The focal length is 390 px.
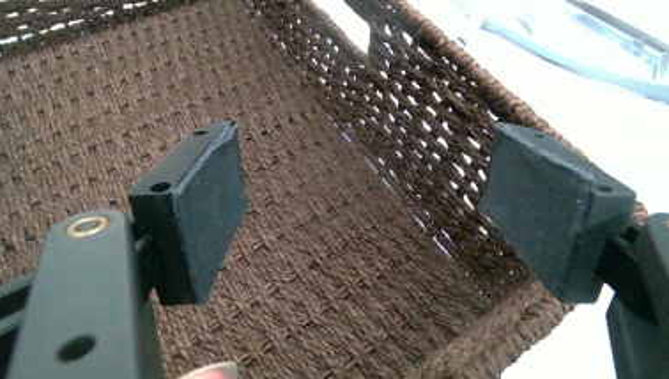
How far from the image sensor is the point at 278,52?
323 millimetres

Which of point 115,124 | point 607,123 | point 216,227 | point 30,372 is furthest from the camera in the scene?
point 607,123

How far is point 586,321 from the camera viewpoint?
0.726 ft

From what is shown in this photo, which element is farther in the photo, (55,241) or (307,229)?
(307,229)

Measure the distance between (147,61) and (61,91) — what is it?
6.6cm

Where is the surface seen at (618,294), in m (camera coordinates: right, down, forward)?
(0.055, 0.020, 0.073)

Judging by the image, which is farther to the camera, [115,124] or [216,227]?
[115,124]

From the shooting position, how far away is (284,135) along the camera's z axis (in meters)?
0.28

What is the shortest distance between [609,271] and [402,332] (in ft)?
0.49

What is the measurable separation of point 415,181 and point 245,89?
0.506 feet

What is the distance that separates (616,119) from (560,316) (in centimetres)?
27.7

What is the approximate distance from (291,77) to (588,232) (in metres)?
0.27

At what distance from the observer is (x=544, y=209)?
88 millimetres

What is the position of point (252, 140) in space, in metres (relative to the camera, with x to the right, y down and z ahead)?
(-0.059, -0.035, 0.276)

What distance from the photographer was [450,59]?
0.17 metres

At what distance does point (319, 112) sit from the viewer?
291 millimetres

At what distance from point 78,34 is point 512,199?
14.54 inches

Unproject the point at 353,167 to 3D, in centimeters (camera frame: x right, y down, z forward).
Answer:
(1.3, -1.5, 26.6)

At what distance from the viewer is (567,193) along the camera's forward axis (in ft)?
0.26

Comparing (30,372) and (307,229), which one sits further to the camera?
(307,229)

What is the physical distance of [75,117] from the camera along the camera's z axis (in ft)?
0.91

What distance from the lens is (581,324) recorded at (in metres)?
0.22

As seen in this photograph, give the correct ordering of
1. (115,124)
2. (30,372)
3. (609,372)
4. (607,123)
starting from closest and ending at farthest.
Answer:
1. (30,372)
2. (609,372)
3. (115,124)
4. (607,123)
